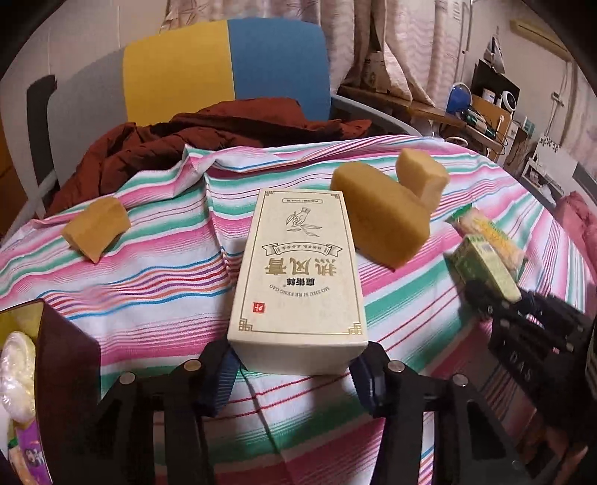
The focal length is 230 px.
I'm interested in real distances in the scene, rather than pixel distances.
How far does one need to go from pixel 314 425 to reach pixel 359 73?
1293 mm

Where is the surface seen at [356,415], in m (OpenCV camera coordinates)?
(0.032, 0.078, 0.094)

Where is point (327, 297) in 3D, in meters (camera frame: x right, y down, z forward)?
(0.013, 0.014, 0.089)

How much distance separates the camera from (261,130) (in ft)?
1.135

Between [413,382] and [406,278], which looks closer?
[413,382]

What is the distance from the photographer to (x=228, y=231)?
171 millimetres

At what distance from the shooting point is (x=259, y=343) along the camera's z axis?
7.9 cm

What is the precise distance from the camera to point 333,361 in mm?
91

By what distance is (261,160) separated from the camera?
0.238 m

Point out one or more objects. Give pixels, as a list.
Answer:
- dark container [63, 354]

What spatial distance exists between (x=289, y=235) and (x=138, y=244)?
0.475 ft

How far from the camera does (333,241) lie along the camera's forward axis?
0.106m

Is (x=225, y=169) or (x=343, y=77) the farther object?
(x=343, y=77)

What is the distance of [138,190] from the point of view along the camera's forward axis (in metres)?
0.204

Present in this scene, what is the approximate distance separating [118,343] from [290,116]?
17.06 inches

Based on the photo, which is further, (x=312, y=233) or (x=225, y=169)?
(x=225, y=169)

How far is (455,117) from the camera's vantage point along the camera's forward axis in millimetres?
797

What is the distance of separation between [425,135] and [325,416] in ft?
3.501
